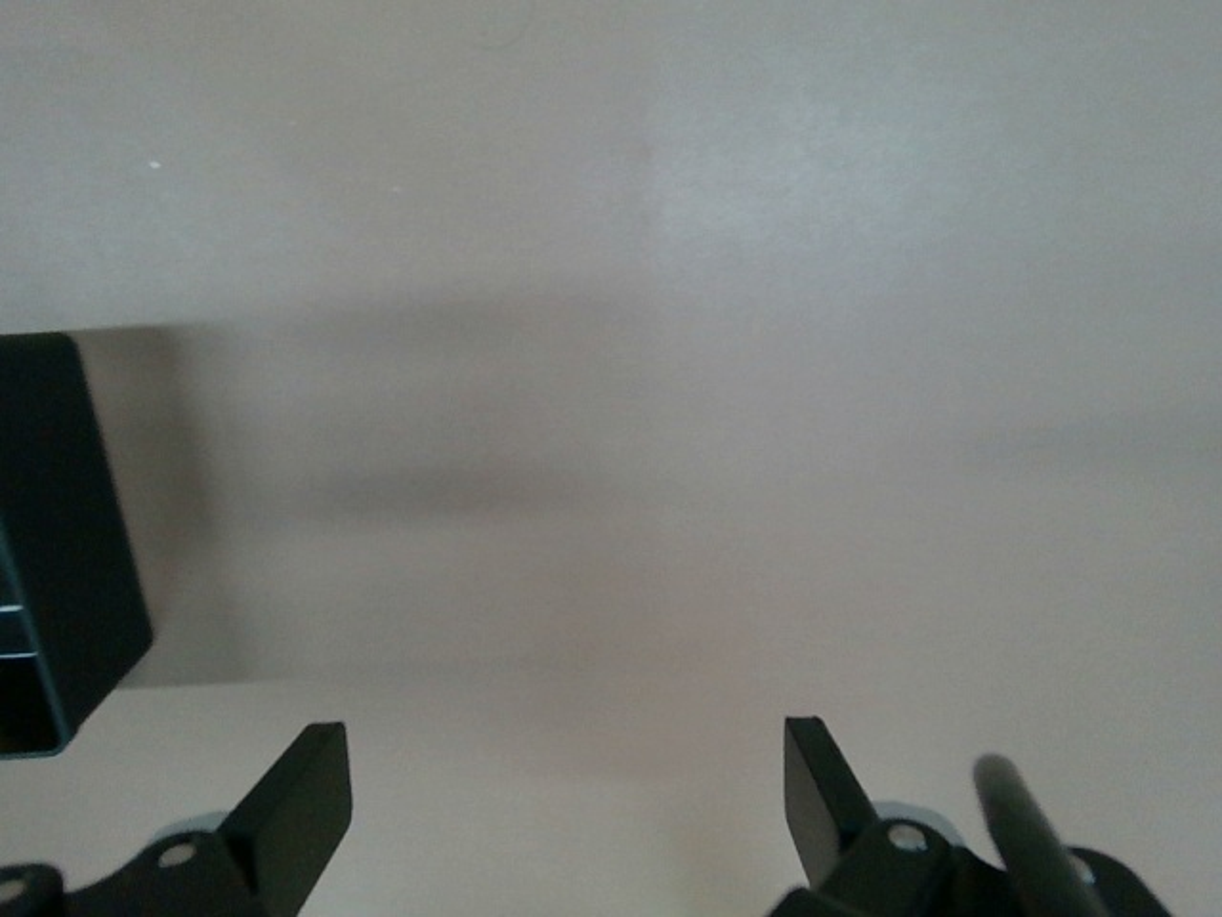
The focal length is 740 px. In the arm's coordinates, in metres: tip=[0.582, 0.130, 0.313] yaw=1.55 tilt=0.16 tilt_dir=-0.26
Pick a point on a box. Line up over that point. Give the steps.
Box: pixel (60, 554)
Where the gripper would land: (612, 420)
Gap right in the image ≈ -0.309 m
Gap up in the image ≈ -0.056 m
Image right, in the arm's axes = (cos(yaw), sin(yaw)) = (cos(1.55), sin(1.55)) = (0.021, 1.000)
Image up, in the arm's axes = (-sin(yaw), cos(yaw)) = (-1.000, 0.021)
Move = gap right × image right + gap up × image up = -0.309 × (0.021, 1.000) + (-0.056) × (-1.000, 0.021) = (0.050, -0.310) m
Goal = tip + move = (0.582, 0.130) + (0.050, -0.310) = (0.632, -0.180) m
Distance to move = √(0.050² + (-0.310)²) = 0.314 m
Lined up before the move (within 0.02 m)? 0.314 ≥ 0.02, so no
